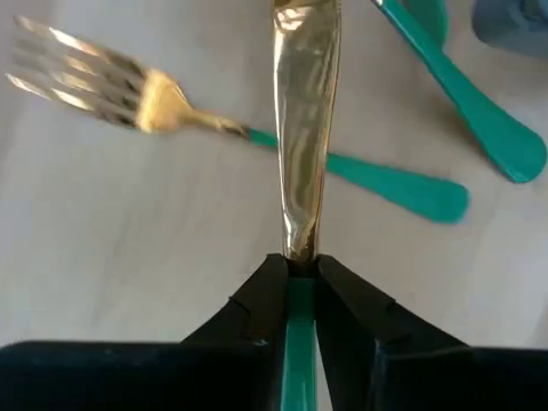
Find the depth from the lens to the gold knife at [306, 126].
about 0.102 m

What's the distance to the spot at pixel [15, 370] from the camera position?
about 0.034 m

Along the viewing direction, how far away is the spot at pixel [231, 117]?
about 0.137 m

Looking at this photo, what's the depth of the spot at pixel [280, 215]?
about 0.146 m

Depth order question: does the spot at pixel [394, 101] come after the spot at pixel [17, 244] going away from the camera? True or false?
true

